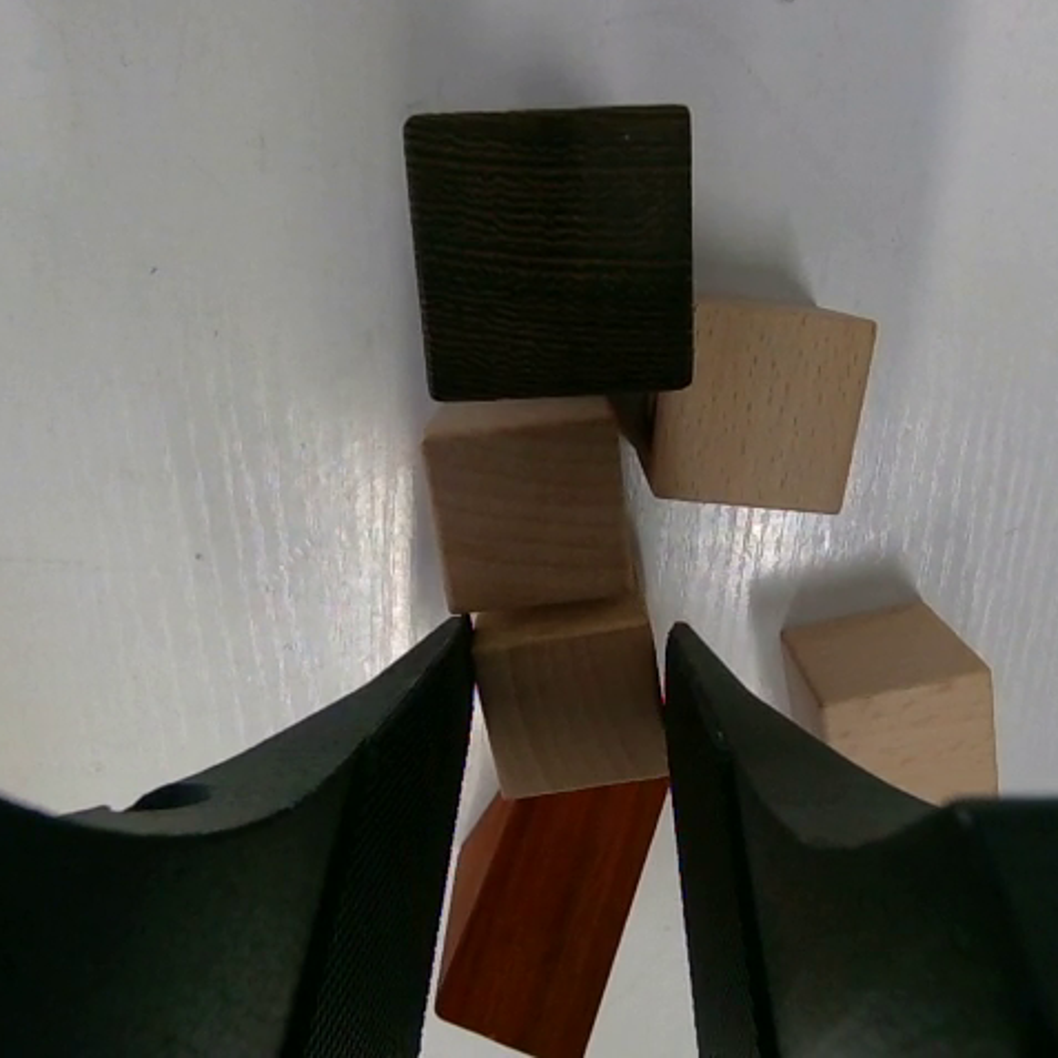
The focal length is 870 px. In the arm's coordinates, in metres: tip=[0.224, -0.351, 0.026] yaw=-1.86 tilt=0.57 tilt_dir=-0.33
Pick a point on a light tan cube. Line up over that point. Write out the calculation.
Light tan cube: pixel (573, 699)
Spot straight below the gripper: (565, 634)
Error right in the picture ≈ 0.002 m
Error up in the picture ≈ -0.006 m
Picture right, in the arm's axes = (cos(yaw), sin(yaw)) = (cos(-1.86), sin(-1.86)) = (-0.285, -0.958)
Picture up, in the arm's axes = (-sin(yaw), cos(yaw)) = (0.958, -0.285)
Move = error right × picture right + error up × picture up = 0.002 × (-0.285, -0.958) + (-0.006) × (0.958, -0.285) = (-0.006, 0.000) m
Goal = tip + move = (0.224, -0.351) + (-0.006, 0.000) = (0.218, -0.351) m
Distance to move = √((-0.006)² + 0.000²) = 0.006 m
Already lined up (within 0.02 m)? 0.006 < 0.02, so yes
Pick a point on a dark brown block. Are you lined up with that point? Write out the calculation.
Dark brown block: pixel (548, 256)
Spot straight below the gripper: (565, 634)
Error right in the picture ≈ -0.001 m
Error up in the picture ≈ 0.062 m
Picture right, in the arm's axes = (cos(yaw), sin(yaw)) = (cos(-1.86), sin(-1.86)) = (-0.285, -0.958)
Picture up, in the arm's axes = (-sin(yaw), cos(yaw)) = (0.958, -0.285)
Move = error right × picture right + error up × picture up = -0.001 × (-0.285, -0.958) + 0.062 × (0.958, -0.285) = (0.060, -0.017) m
Goal = tip + move = (0.224, -0.351) + (0.060, -0.017) = (0.284, -0.368) m
Distance to move = √(0.060² + (-0.017)²) = 0.062 m
Lined up (within 0.02 m)? 0.062 ≥ 0.02, so no
